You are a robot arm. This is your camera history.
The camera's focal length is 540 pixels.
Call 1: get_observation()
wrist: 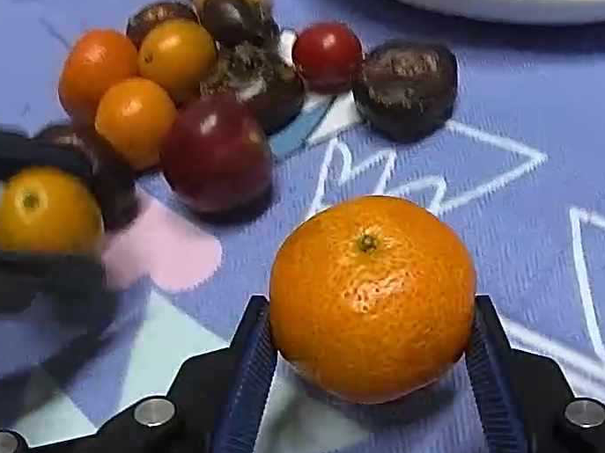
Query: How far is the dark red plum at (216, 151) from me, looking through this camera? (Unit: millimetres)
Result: roughly 172 millimetres
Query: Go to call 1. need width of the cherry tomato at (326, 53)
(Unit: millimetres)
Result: roughly 30 millimetres
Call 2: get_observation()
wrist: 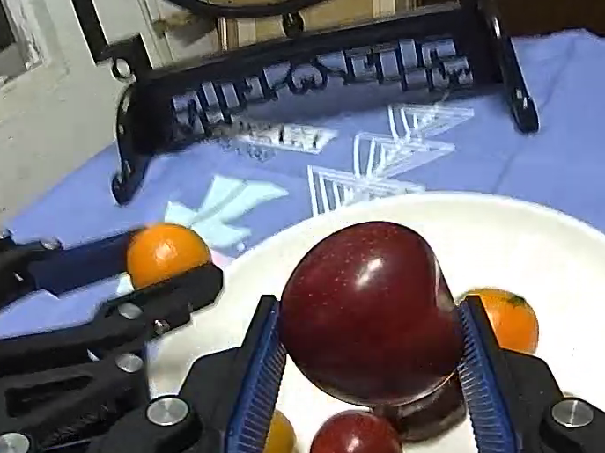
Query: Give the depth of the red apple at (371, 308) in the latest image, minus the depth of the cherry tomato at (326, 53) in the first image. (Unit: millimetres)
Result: -118 millimetres
